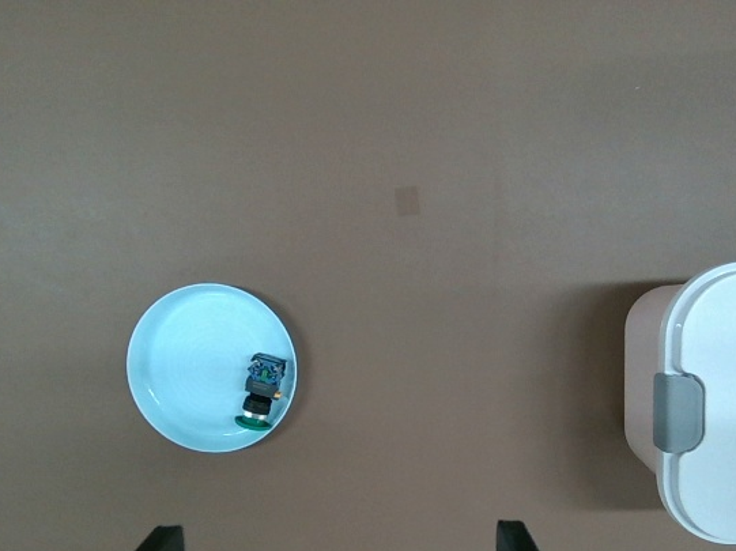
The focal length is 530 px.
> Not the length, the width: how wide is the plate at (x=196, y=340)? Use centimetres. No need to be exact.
Something like 18 cm.
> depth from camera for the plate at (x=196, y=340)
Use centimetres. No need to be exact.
Its depth is about 58 cm.
